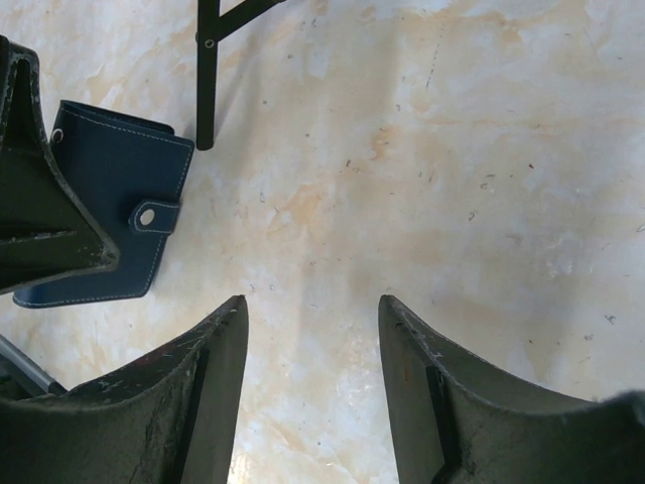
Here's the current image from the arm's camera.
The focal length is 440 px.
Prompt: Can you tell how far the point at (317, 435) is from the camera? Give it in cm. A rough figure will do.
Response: Approximately 20 cm.

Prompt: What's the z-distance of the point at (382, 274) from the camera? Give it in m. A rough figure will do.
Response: Approximately 0.18 m.

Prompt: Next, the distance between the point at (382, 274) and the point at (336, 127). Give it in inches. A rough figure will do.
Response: Approximately 3 in.

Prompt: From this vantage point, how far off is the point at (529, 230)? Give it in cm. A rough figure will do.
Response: Approximately 15 cm.

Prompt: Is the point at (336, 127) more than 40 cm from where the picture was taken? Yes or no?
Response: No.

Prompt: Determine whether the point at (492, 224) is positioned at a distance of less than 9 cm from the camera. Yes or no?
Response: No.

